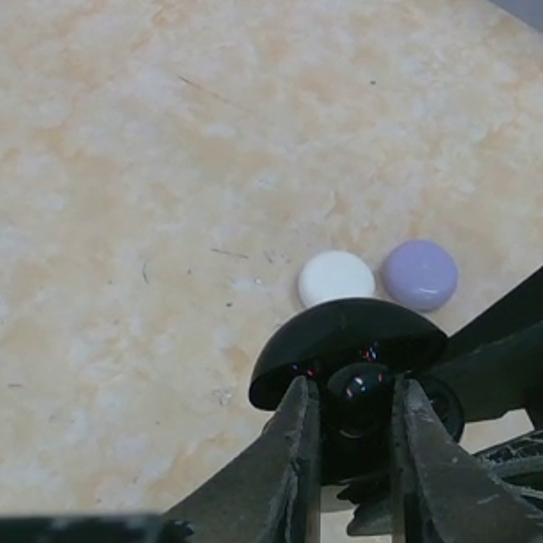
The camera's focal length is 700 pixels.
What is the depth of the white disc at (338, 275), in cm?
45.1
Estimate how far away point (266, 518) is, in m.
0.078
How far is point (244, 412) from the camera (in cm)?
41.1
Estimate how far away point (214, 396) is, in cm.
41.3
